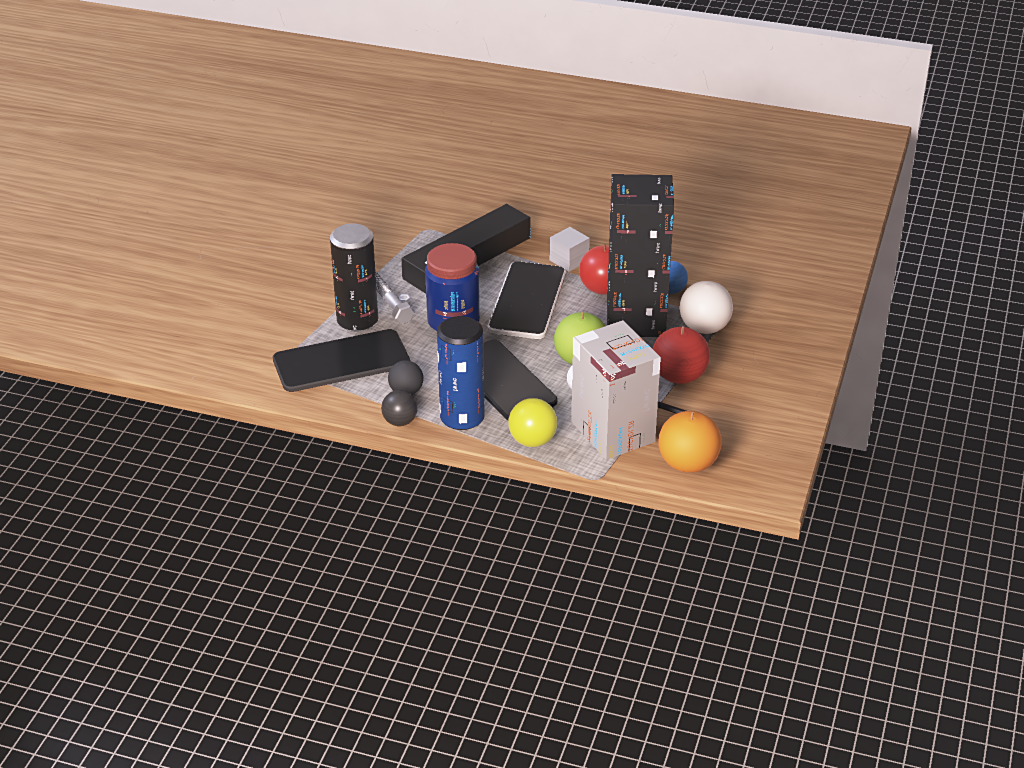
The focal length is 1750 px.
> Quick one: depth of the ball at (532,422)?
~2.00m.
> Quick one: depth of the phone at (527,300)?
~2.26m.
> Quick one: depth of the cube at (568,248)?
~2.30m.
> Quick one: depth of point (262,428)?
~3.06m.
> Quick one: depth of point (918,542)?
~2.83m.
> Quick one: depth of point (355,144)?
~2.58m.
